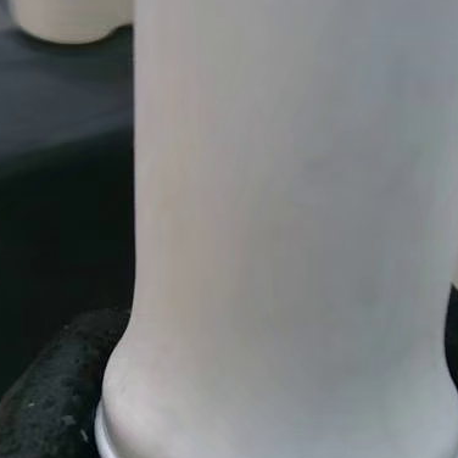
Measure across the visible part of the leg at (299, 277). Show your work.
True size ≈ 3.7 cm
Endpoints: (136, 263), (448, 291)
Apparent size = √((448 - 136)² + (291 - 263)²) = 313 px
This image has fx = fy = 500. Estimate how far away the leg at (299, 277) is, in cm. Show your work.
Distance = focal length × true size / apparent size = 500 × 3.7 / 313 = 5.9 cm
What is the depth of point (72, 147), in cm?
21.3
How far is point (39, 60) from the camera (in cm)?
24.2
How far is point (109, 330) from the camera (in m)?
0.07
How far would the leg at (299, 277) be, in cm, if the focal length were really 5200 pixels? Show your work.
Distance = focal length × true size / apparent size = 5200 × 3.7 / 313 = 61.5 cm
